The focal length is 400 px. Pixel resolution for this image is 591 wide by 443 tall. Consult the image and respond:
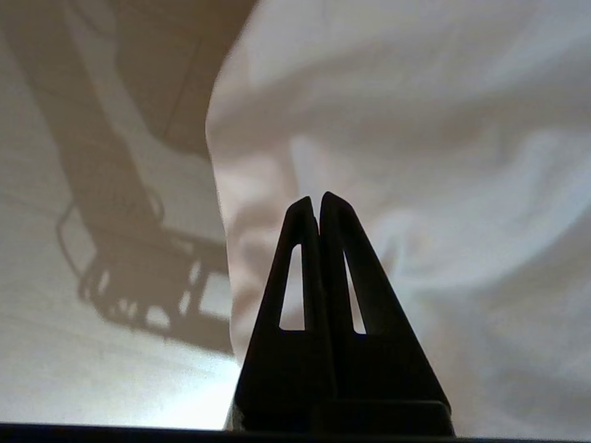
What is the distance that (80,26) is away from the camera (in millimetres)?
678

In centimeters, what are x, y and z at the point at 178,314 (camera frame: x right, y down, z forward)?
(-22.1, 17.6, 74.3)

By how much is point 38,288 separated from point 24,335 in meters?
0.087

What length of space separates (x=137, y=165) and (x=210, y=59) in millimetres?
237

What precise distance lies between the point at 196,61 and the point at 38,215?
394 millimetres

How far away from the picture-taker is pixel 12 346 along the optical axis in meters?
0.684

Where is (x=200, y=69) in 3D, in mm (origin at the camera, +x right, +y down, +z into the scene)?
(-175, -279, 727)

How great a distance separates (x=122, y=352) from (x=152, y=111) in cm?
44.7

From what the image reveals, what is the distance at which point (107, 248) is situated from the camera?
2.339ft

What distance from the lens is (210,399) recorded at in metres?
0.760

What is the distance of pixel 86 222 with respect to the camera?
0.704 meters

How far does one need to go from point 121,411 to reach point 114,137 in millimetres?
508

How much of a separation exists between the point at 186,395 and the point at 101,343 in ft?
0.608

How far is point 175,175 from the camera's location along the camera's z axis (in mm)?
734

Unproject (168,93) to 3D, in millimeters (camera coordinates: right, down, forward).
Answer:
(-232, -234, 719)

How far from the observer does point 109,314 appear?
2.351 feet

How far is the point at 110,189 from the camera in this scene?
71.1cm

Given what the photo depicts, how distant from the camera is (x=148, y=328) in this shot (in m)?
0.732
